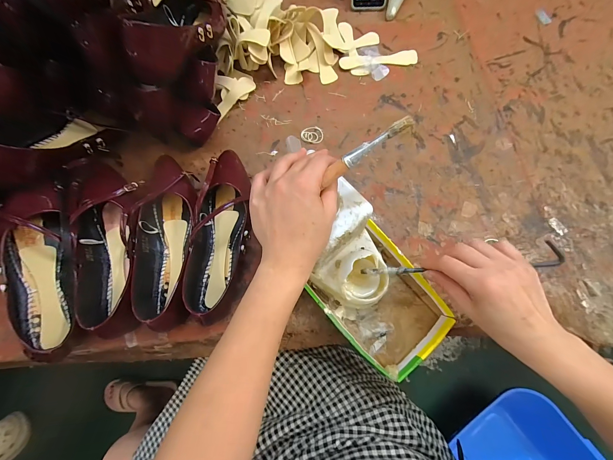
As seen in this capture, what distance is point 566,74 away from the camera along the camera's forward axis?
513mm

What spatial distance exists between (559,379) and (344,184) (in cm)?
28.3

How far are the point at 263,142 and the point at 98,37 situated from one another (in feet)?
0.81

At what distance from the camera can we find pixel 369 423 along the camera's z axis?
0.36m

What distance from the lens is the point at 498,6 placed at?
57.2 centimetres

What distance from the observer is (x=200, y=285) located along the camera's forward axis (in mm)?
381

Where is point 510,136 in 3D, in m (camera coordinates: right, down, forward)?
(0.364, -0.168, 0.466)

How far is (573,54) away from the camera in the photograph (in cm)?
52.8

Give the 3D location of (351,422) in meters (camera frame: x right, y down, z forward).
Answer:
(0.063, 0.268, 0.364)

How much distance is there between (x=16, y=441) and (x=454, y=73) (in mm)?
1641

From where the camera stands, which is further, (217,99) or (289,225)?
(217,99)

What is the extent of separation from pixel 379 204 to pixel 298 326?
0.769 feet

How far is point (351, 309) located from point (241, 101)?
421 mm

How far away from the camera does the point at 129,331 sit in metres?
0.36

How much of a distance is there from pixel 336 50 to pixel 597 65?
51.8 cm

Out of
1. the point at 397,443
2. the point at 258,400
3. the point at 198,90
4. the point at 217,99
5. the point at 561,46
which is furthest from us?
the point at 561,46

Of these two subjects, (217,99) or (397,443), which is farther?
(217,99)

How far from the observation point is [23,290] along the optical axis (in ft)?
1.13

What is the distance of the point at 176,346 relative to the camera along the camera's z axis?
0.38 metres

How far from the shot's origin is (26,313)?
34.0 centimetres

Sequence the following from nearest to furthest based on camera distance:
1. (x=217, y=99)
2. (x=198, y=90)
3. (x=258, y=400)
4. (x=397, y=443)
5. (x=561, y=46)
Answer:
(x=258, y=400), (x=397, y=443), (x=198, y=90), (x=217, y=99), (x=561, y=46)

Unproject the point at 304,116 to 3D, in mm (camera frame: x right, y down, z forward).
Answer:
(-3, -214, 491)

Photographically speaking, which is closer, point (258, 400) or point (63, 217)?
point (258, 400)
